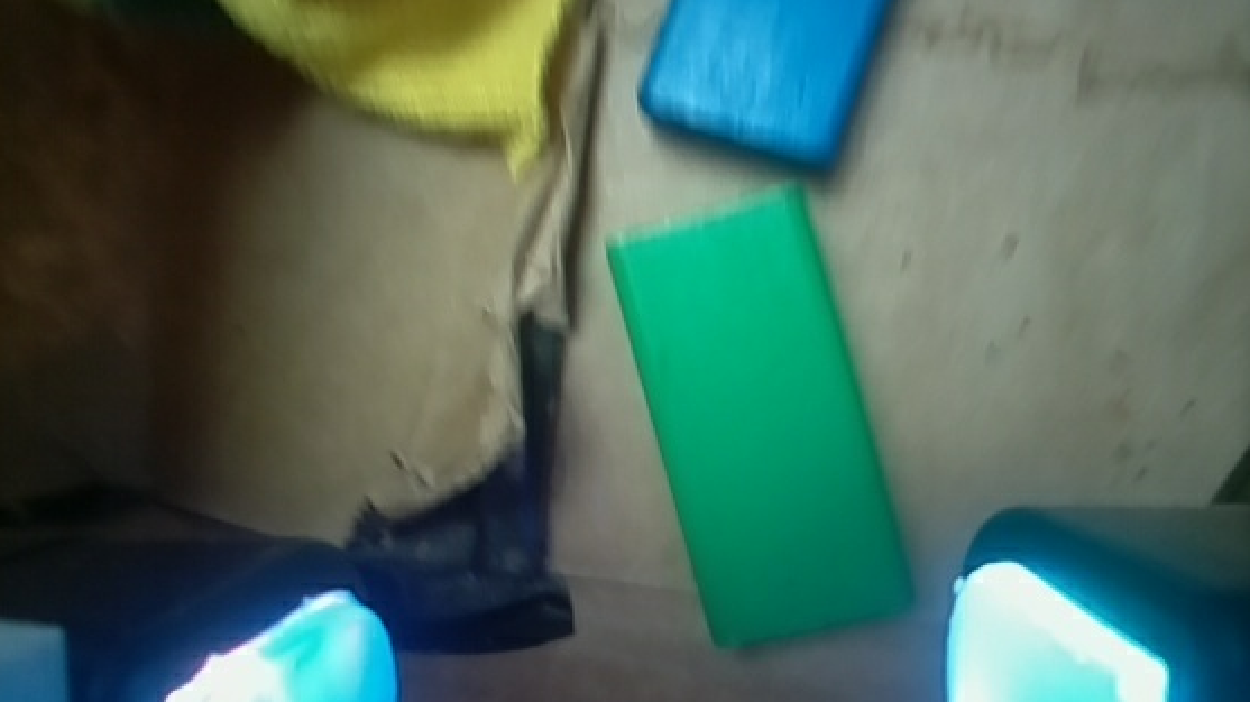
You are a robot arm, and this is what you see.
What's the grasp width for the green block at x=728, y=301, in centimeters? 2.9
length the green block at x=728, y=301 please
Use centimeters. 6.0
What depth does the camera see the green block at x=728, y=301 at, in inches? 4.1
